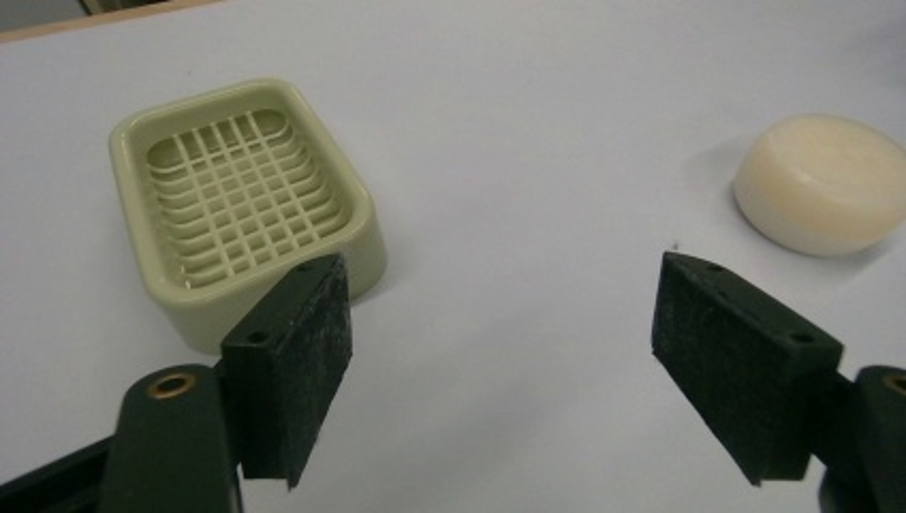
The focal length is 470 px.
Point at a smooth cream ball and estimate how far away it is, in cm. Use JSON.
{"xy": [819, 184], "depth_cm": 19.1}
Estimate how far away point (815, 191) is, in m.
0.190
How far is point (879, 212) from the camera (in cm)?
18.8
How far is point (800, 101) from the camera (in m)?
0.285
